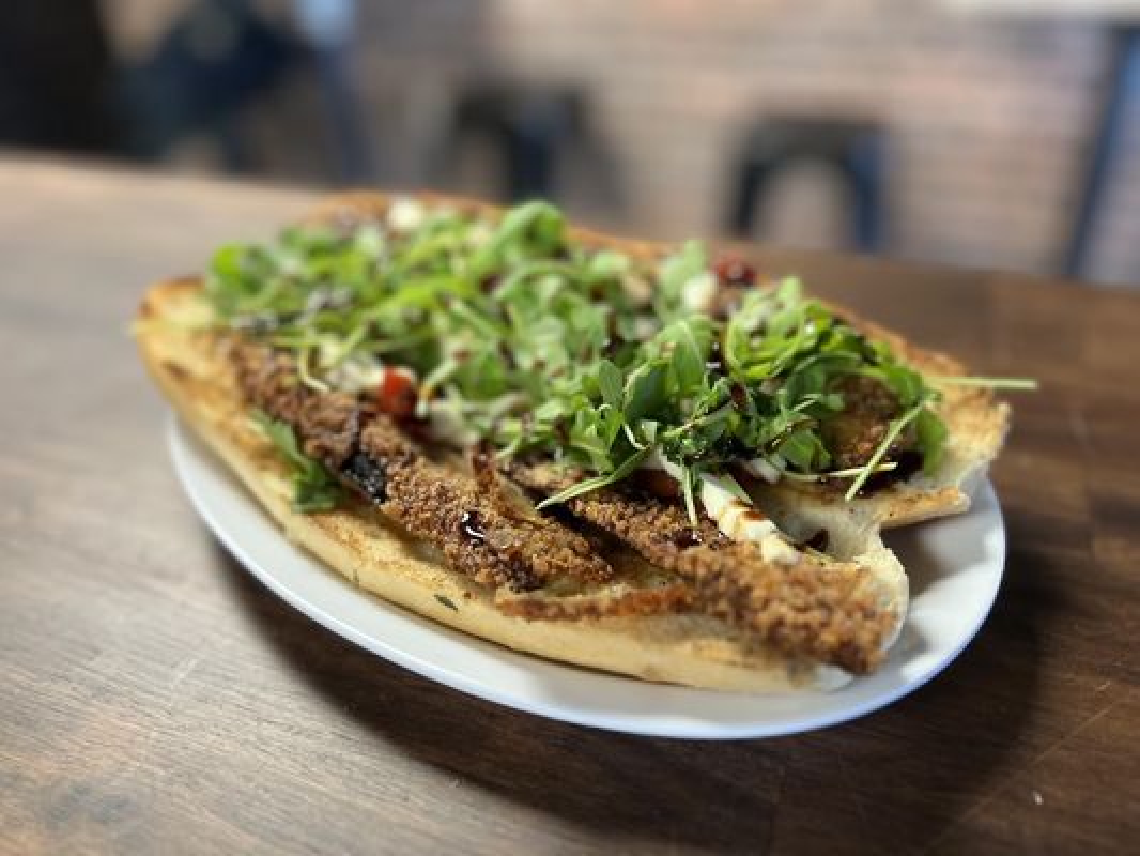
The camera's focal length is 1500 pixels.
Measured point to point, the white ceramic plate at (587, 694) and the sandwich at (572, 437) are 3 inches apart.
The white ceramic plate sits 15 inches from the camera.
